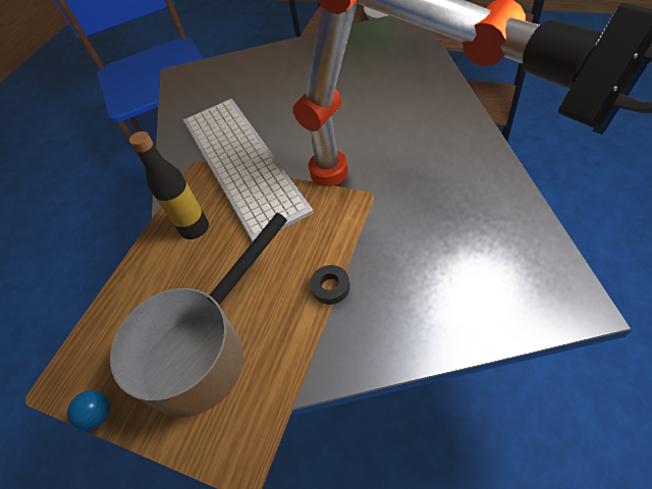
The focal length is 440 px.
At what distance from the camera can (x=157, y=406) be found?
61.4 cm

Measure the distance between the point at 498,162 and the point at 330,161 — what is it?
0.331 meters

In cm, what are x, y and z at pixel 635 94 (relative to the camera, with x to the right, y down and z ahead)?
(143.7, -69.8, 205.1)

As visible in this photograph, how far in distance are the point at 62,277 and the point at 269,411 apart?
161.0 centimetres

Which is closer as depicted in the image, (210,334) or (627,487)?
(210,334)

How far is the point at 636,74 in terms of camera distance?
470mm

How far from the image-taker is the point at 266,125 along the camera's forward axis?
3.377ft

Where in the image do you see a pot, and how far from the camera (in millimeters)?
(184, 342), 727 millimeters

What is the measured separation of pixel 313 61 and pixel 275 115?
38.5cm

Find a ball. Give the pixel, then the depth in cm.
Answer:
(89, 410), 63.2 cm

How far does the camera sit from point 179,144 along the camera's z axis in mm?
1033

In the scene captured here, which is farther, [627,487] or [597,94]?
[627,487]

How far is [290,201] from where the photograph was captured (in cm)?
86.3

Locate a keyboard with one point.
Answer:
(246, 168)

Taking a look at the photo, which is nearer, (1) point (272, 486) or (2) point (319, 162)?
(2) point (319, 162)

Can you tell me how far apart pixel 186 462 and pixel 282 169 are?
0.558 meters

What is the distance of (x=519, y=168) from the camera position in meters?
0.852

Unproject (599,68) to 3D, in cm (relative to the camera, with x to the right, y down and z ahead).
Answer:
(29.6, -19.0, 47.7)

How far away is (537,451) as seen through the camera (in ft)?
4.156

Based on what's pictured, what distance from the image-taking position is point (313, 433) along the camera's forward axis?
1377 millimetres
